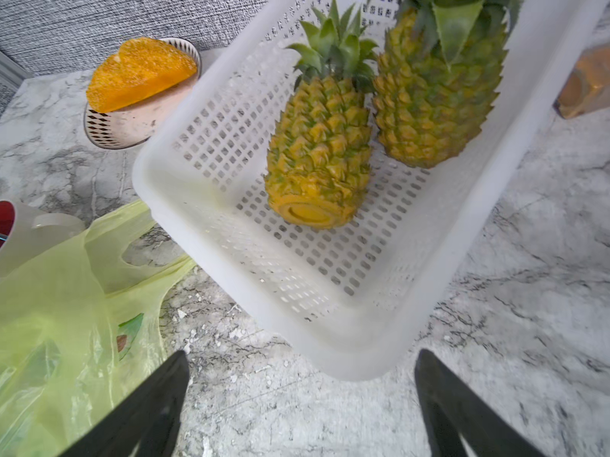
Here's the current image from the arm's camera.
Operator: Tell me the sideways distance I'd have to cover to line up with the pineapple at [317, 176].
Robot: Right 1.0 centimeters
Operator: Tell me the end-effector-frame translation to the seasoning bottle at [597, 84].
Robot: Right 26.2 centimeters, up 8.8 centimeters and forward 19.4 centimeters
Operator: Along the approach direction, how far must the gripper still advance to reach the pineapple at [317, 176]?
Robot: 12.8 centimeters
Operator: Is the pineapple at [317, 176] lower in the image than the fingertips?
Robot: No
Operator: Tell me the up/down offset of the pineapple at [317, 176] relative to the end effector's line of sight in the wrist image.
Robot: Up 2.9 centimeters
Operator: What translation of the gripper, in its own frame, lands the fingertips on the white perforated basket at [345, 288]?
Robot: Right 4.2 centimeters, down 8.2 centimeters and forward 13.9 centimeters
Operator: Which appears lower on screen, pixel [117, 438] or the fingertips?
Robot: Pixel [117, 438]
